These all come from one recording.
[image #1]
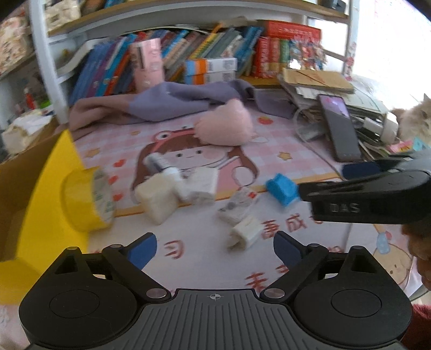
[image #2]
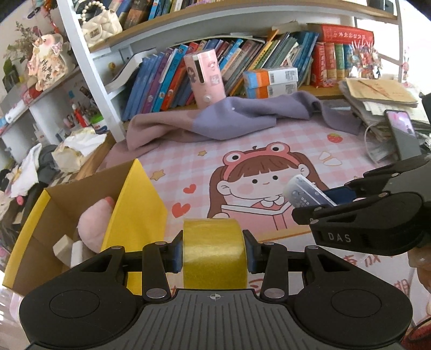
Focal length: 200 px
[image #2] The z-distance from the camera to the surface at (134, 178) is 24.4 cm.
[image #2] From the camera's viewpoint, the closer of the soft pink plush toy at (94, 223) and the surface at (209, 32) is the soft pink plush toy at (94, 223).
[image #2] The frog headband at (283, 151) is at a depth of 38.9 cm.
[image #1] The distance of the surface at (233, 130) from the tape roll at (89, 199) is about 24.8 cm.
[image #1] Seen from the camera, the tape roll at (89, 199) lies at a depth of 19.7 cm.
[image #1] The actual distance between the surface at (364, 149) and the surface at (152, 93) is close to 49.7 cm.
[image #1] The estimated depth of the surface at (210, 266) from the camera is 21.5 cm.
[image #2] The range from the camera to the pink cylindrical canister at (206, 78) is 44.3 cm.
